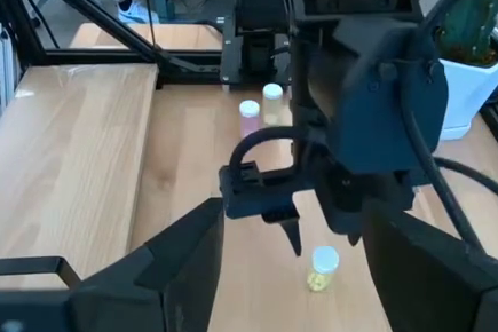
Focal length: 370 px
Q1. What translation, sideways and vertical only, points the jaws at the round white cap near (325, 258) (centimetres)? A rough figure will do.
A1. 5 right, then 16 down

Q2. Please tell me the depth of the round white cap near (325, 258) as seen from the camera. Use centimetres. A rough figure will do. Number only.
A2. 36

